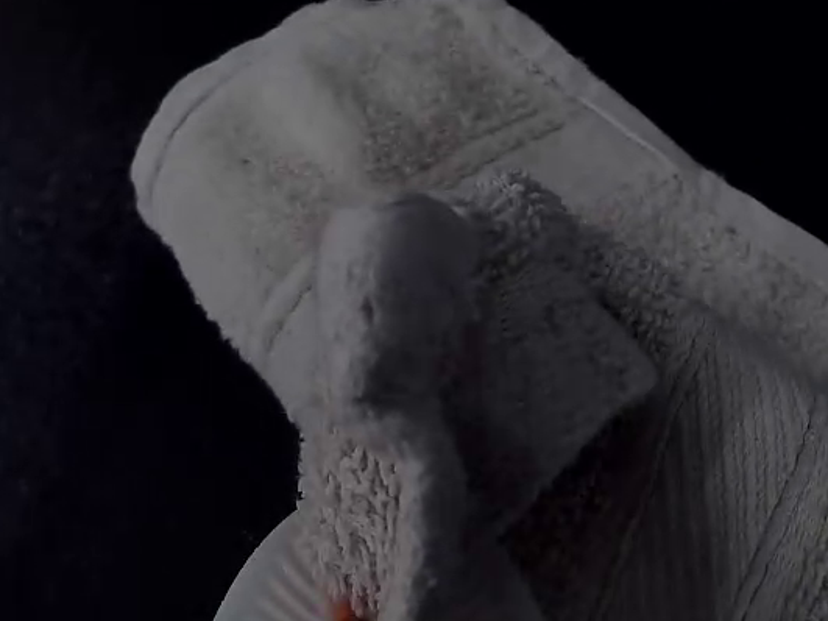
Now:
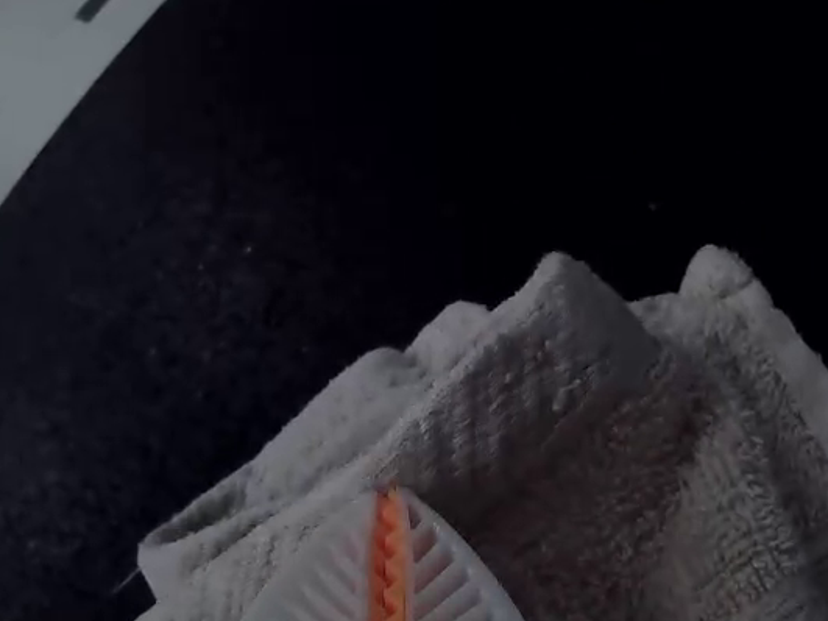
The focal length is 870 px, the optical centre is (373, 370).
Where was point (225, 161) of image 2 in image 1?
[81, 6]
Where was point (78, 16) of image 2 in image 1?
out of view
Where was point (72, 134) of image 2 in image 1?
out of view
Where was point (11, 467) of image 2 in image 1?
out of view
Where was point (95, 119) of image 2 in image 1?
out of view
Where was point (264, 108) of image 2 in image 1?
out of view
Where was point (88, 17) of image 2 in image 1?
out of view
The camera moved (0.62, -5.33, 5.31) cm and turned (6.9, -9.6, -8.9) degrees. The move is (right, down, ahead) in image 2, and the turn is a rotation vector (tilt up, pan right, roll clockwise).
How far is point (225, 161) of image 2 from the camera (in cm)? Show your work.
In image 1: (81, 6)
Lens distortion: too large to triangulate
Estimated depth ~ 28.6 cm
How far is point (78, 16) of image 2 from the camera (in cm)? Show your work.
In image 1: out of view, so can't triangulate
Estimated depth ~ 52.5 cm
